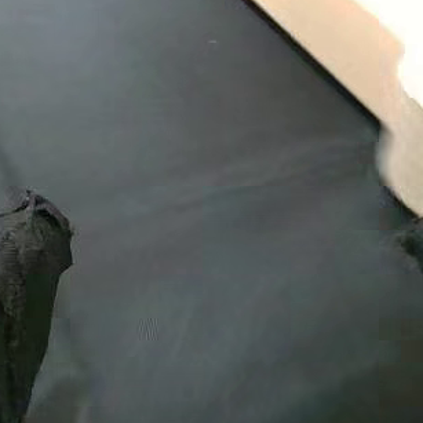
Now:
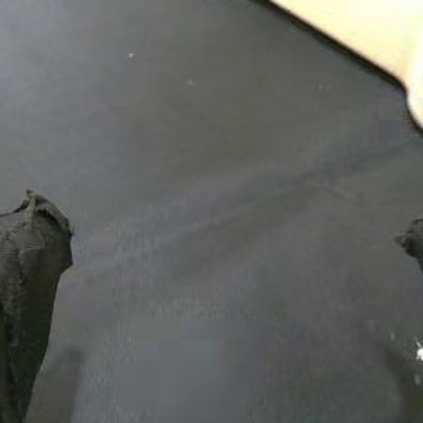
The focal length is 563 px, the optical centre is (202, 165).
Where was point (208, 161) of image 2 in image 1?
[272, 132]
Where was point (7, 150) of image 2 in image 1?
[106, 111]
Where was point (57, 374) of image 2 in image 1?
[147, 274]
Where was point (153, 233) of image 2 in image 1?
[225, 182]
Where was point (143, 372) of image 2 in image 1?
[214, 280]
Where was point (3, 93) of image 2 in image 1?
[102, 66]
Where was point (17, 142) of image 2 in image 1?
[114, 105]
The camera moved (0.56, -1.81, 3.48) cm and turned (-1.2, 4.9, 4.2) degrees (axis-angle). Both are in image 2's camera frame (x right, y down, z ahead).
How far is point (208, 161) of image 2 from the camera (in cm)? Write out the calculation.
Same point in image 1: (272, 132)
Lens distortion: small
Corrected for the turn = (272, 132) rotated by (1.2, -4.9, -4.2) degrees = (221, 117)
Shift in y = 117 - 161 = -44 px
Pixels from centre = 117 - 165 = -48 px
Depth = (focal length * move down - pixels from centre * move ahead) / shift = (563 * (-1.81) - (-48) * 3.48) / (-44) = (-1019.03 - (-167.04)) / (-44) = -851.99 / (-44) = 19.4 cm
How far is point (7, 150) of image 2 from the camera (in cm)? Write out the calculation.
Same point in image 1: (106, 111)
Lens distortion: small
Corrected for the turn = (106, 111) rotated by (1.2, -4.9, -4.2) degrees = (51, 107)
Shift in x = 51 - 7 = 44 px
Pixels from centre = 51 - 202 = -151 px
Depth = (focal length * move right - pixels from centre * move ahead) / shift = (563 * 0.56 - (-151) * 3.48) / 44 = (315.28 - (-525.48)) / 44 = 840.76 / 44 = 19.1 cm
